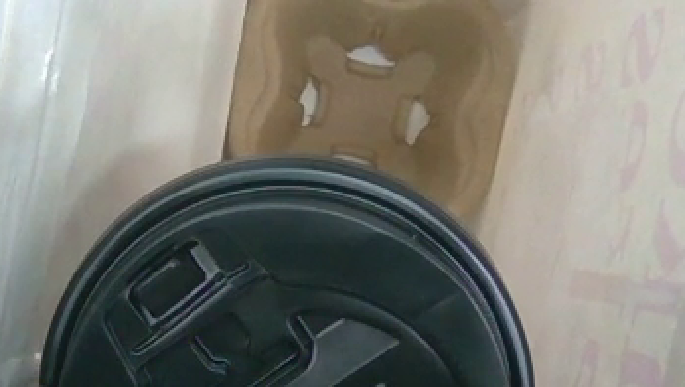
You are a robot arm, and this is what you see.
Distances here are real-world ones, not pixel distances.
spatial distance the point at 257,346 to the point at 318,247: 19 millimeters
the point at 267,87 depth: 369 millimeters
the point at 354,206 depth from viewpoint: 139 millimeters
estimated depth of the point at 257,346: 138 millimeters
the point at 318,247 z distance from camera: 138 millimeters
